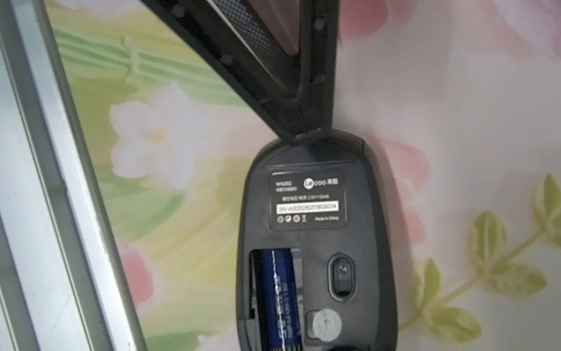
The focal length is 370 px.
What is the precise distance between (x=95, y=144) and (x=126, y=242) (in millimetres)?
42

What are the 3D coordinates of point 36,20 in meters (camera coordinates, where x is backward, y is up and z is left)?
(-0.187, 0.063, 0.106)

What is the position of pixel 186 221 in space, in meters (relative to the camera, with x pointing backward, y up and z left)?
(-0.170, -0.019, 0.040)

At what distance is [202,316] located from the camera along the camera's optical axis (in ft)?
0.544

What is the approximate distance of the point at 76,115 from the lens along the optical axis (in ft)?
0.592

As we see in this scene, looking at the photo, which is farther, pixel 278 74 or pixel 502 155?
pixel 502 155

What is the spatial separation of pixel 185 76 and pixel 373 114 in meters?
0.085

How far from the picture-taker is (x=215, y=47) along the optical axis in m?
0.112

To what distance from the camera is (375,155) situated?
0.161 m

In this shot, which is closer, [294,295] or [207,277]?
[294,295]

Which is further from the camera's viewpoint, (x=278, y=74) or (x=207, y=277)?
(x=207, y=277)

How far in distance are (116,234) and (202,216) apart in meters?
0.038

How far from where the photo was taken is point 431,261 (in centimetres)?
15.5

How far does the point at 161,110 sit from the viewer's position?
17.6cm

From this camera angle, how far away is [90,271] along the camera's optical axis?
0.569ft

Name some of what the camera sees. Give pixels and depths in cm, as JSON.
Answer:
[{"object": "battery", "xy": [280, 309], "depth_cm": 13.5}, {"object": "upturned mouse", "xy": [311, 199], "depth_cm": 13.7}]

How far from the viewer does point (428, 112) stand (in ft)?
0.527

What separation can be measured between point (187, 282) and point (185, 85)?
8.1cm
